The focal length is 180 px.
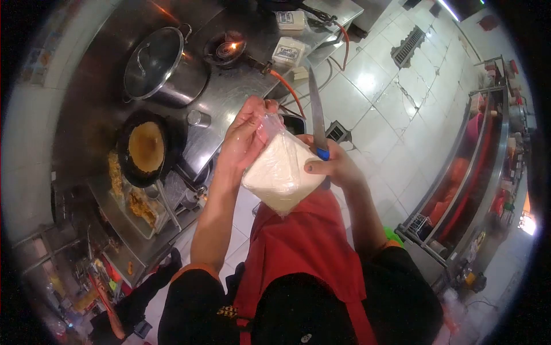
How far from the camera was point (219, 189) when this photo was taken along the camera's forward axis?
323mm

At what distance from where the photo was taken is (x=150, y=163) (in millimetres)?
620

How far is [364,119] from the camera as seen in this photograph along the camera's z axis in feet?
4.260

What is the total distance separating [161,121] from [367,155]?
58.21 inches

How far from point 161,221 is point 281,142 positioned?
0.844 meters

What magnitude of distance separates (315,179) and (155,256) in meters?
1.003

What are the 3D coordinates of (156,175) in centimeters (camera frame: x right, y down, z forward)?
(-47.2, 0.7, 61.5)

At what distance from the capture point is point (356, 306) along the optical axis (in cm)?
16.7

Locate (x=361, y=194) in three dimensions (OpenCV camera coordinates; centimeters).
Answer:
(17.8, 4.3, 32.1)

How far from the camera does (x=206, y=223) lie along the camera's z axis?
32.1 centimetres

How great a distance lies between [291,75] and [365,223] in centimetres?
102.0

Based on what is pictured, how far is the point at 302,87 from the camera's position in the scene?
4.194ft

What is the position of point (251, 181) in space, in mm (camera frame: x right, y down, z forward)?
(-36, 14, 315)

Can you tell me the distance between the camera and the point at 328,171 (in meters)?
0.287

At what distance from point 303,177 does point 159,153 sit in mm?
604

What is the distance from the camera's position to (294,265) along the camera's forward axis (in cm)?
23.2

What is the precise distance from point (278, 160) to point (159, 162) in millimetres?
575

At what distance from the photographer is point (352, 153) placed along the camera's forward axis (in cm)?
136.9
